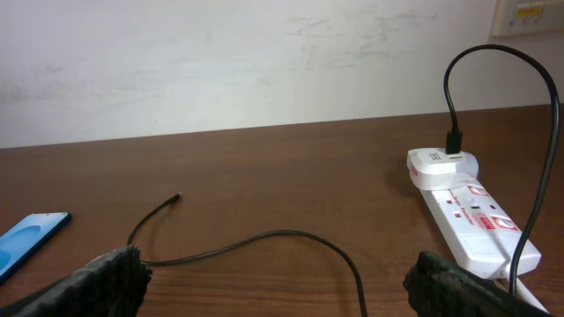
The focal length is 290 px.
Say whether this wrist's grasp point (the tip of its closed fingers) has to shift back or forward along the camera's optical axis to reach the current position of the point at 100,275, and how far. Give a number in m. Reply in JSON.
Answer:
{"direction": "back", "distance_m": 0.021}

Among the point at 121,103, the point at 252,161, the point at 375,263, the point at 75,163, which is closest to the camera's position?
the point at 375,263

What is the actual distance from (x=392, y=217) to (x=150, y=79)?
0.54 meters

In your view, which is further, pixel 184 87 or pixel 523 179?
pixel 184 87

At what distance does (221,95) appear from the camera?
24.04 inches

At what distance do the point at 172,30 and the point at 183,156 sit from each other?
0.25 metres

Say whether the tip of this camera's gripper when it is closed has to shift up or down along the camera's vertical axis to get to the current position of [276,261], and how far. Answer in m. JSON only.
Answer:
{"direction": "down", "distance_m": 0.078}

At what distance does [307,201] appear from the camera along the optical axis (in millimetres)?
393

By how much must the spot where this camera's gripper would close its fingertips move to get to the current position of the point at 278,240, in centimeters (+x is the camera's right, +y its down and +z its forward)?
(0.0, 6.3, 24.0)

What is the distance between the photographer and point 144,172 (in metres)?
0.52

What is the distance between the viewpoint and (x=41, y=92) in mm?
639

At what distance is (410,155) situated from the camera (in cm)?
37.0

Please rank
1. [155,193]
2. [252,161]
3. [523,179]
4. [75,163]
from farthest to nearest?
1. [75,163]
2. [252,161]
3. [155,193]
4. [523,179]

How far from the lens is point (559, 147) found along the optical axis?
43.0 cm

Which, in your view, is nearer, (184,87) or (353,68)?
(353,68)

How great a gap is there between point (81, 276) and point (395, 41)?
58.4 centimetres

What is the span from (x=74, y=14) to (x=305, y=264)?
63.1 cm

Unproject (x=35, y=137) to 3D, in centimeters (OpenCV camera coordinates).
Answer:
(-60.4, -4.9, 70.2)

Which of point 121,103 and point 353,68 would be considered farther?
point 121,103

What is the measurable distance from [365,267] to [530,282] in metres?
0.14

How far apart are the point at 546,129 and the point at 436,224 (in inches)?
13.31

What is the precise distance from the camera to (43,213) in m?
0.44

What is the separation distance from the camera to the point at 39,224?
0.41 m

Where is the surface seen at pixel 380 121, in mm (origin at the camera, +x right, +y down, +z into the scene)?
(209, -75, 591)

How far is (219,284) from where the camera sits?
0.954 ft

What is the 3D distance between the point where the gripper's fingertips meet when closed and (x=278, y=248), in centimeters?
23.9

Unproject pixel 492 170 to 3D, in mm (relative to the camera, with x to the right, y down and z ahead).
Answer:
(302, 18, 402)
